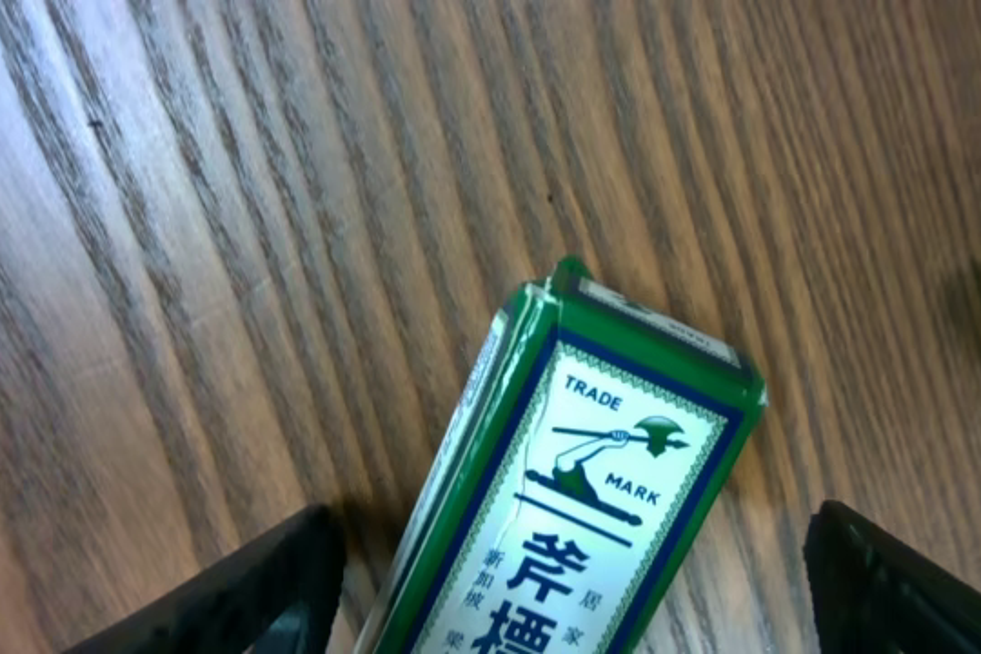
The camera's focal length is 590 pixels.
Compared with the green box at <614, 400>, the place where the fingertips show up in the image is lower.
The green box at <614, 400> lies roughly 0.028m from the fingertips.
